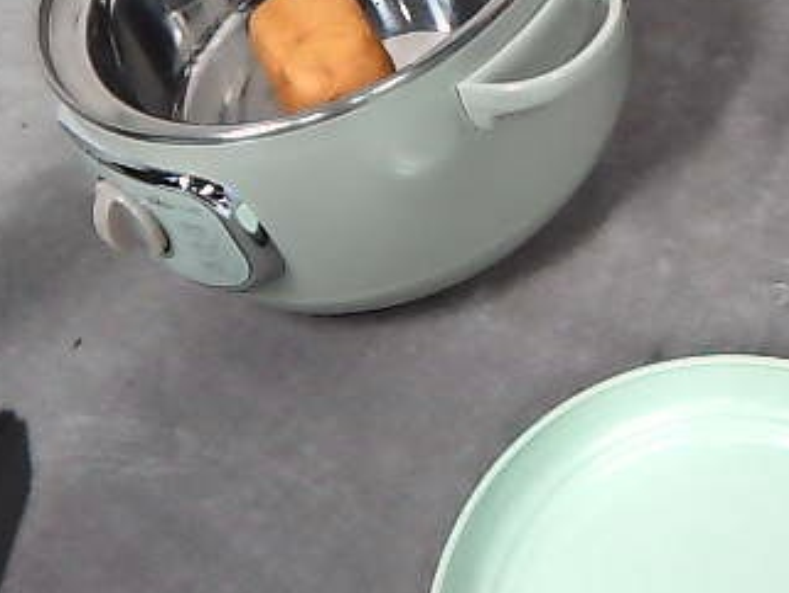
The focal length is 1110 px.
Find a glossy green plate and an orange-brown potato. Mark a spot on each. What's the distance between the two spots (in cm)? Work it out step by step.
Glossy green plate: pixel (652, 591), depth: about 37.8 cm
Orange-brown potato: pixel (320, 50), depth: about 46.8 cm
Difference in the image plane: about 22.9 cm
Depth difference = 46.8 - 37.8 = 9.0 cm
Straight-line distance = sqrt(difference in the image plane^2 + depth difference^2) = sqrt(22.9^2 + 9.0^2) = 24.6 cm
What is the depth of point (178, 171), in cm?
41.4
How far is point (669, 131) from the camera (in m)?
0.511
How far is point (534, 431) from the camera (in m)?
0.405
